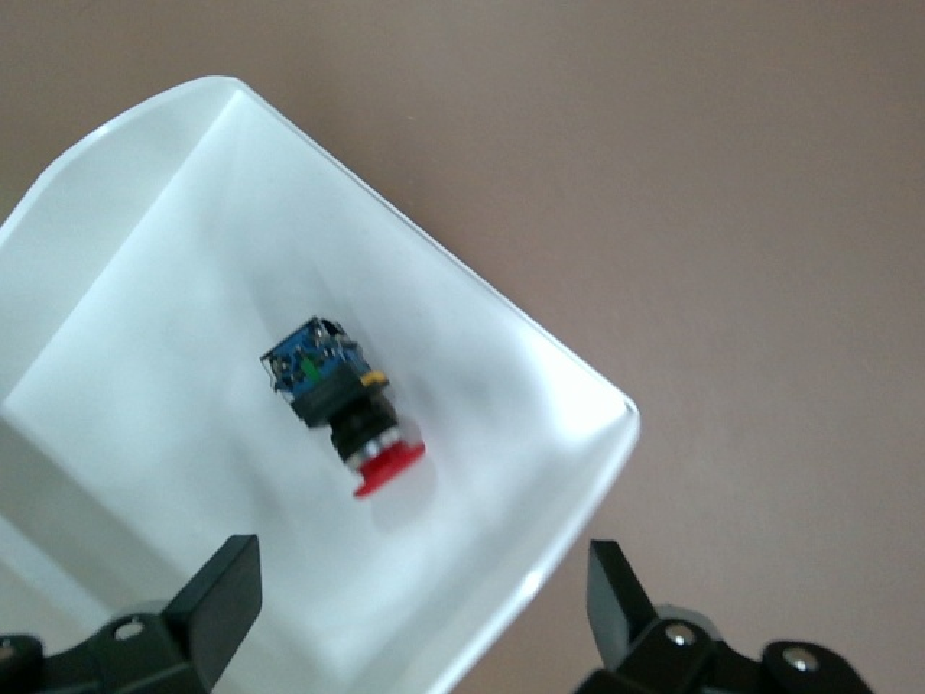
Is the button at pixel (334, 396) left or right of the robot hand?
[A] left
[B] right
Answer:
[A] left
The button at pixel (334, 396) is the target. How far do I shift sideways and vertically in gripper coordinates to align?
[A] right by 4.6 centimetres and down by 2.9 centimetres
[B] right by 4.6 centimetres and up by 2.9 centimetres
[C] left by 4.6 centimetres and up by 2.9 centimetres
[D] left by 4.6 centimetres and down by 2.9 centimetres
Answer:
[C] left by 4.6 centimetres and up by 2.9 centimetres
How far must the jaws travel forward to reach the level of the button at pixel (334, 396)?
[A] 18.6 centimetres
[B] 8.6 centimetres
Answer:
[B] 8.6 centimetres
